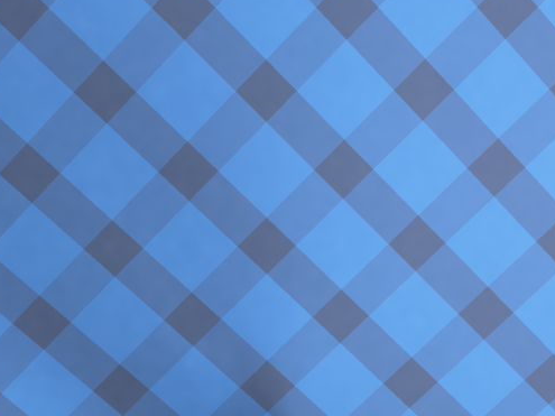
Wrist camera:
Q1. What's the camera depth reading for the spot at pixel (474, 270) in inches?
A1. Approximately 5.0 in.

Q2. Is it more than 2.7 in from the camera to the spot at pixel (538, 306)?
A2. yes

Q3. Where along the depth axis is the spot at pixel (528, 218), counting from the camera in inches?
A3. Roughly 4.9 in from the viewpoint.

Q4. dist the spot at pixel (478, 158) to the spot at pixel (214, 333) in inches?
A4. Estimated: 2.8 in.

Q5. The spot at pixel (478, 158) — depth in inches?
A5. The depth is 4.8 in.

